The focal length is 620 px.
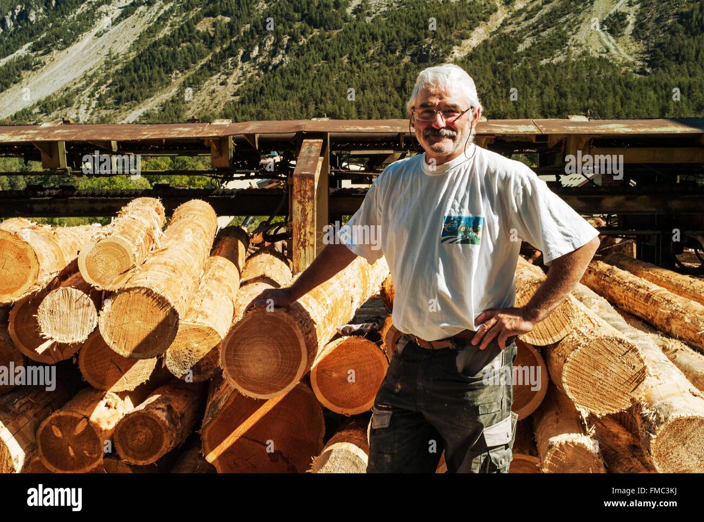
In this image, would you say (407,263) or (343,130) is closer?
(407,263)

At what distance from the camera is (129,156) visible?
31.7ft

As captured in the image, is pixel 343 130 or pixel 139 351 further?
pixel 343 130

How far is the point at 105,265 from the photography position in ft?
15.0

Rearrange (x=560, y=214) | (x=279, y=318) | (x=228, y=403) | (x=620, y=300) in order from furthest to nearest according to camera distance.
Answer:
1. (x=620, y=300)
2. (x=228, y=403)
3. (x=279, y=318)
4. (x=560, y=214)

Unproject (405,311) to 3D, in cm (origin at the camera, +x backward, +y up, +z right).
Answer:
(-275, -22, 24)

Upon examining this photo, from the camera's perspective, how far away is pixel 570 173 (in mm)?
8570

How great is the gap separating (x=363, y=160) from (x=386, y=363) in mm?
8293

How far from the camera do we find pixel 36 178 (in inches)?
1718

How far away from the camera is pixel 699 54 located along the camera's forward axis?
71562mm

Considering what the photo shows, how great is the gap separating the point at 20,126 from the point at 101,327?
5463 mm

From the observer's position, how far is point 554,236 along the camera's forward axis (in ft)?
8.29

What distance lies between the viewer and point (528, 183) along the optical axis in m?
2.57

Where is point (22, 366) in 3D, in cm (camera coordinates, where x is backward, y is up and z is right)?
(-535, -91, -284)

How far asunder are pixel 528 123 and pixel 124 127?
5457mm

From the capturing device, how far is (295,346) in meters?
3.69

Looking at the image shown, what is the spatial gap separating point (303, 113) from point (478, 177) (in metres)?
75.8

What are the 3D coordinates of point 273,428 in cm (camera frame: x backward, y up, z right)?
(-454, -123, -57)

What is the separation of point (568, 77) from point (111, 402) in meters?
77.8

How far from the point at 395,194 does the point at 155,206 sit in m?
3.55

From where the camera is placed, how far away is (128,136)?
797 centimetres

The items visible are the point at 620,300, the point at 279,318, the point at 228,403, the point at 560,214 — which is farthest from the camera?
the point at 620,300

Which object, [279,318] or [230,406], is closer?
[279,318]
